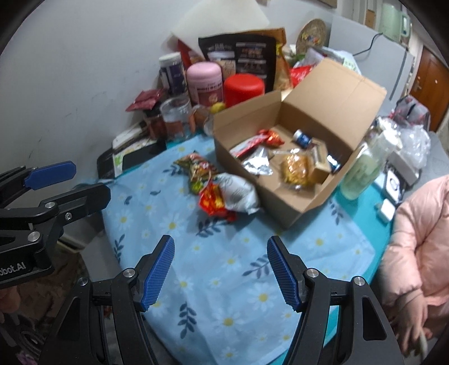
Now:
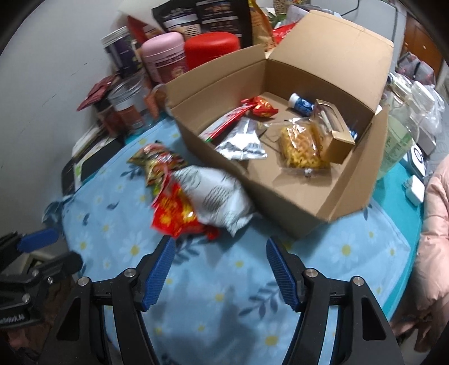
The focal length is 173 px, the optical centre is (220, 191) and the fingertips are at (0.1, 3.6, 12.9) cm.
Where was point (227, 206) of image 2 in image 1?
[246, 199]
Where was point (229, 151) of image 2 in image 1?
[249, 167]
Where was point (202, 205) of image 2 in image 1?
[229, 198]
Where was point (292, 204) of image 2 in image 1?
[286, 204]
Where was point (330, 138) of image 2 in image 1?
[314, 167]
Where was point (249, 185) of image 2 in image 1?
[260, 189]
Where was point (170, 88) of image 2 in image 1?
[215, 119]
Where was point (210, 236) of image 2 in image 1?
[229, 220]
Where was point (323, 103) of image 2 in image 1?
[316, 142]
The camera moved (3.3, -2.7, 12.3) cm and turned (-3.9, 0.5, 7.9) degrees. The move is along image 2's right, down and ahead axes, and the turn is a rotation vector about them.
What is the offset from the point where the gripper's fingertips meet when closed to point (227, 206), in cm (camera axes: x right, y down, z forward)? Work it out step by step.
Match in image 1: (246, 199)
Lens distortion: small
Corrected for the turn = (246, 199) rotated by (3.9, -0.5, -7.9) degrees = (245, 184)
Parallax in y = 184 − 206 = -22 px
Pixels from centre = 184 − 191 = -7 px
Depth = (focal length × move down − pixels from centre × move ahead) ÷ parallax = (173 × (-2.7) − (-7) × 12.3) ÷ (-22) = (-467.1 − (-86.1)) ÷ (-22) = -381 ÷ (-22) = 17.3 cm
Right of the camera = (x − centre x) × depth ÷ focal length = (227 − 220) × 17.3 ÷ 173 = 0.7 cm
Down from the camera = (y − centre y) × depth ÷ focal length = (206 − 191) × 17.3 ÷ 173 = 1.5 cm
Offset = (right, down, depth) − fingertips = (0.7, 1.5, 17.3) − (0.1, 3.6, 12.9) = (0.6, -2.1, 4.4) cm
If I closed now, would that point be between the fingertips? no
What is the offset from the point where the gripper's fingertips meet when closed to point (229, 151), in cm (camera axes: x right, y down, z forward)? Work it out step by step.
Match in image 1: (249, 167)
Lens distortion: small
Corrected for the turn = (249, 167) rotated by (3.9, -0.5, -7.9) degrees = (243, 151)
Parallax in x = 243 − 229 = 14 px
Pixels from centre = 243 − 220 = 23 px
Depth = (focal length × move right − pixels from centre × move ahead) ÷ parallax = (173 × 3.3 − 23 × 12.3) ÷ 14 = (570.9 − 282.9) ÷ 14 = 288 ÷ 14 = 20.6 cm
Right of the camera ≈ 1.0 cm
Down from the camera ≈ -4.9 cm
Offset = (right, down, depth) − fingertips = (1.0, -4.9, 20.6) − (0.1, 3.6, 12.9) = (0.9, -8.5, 7.7) cm
If I closed now, would that point be between the fingertips? no
